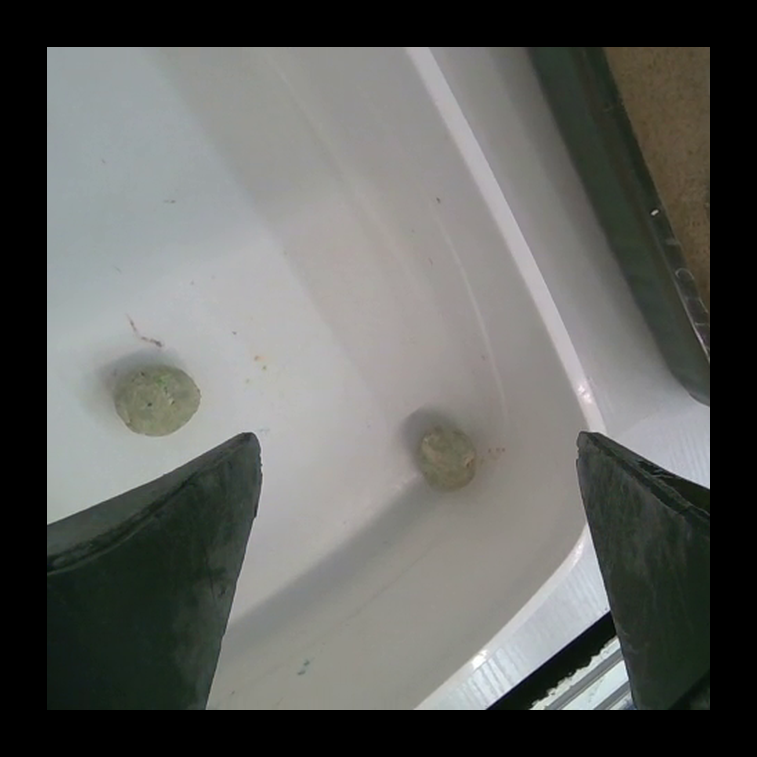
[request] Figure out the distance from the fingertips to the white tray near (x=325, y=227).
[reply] 5.7 in
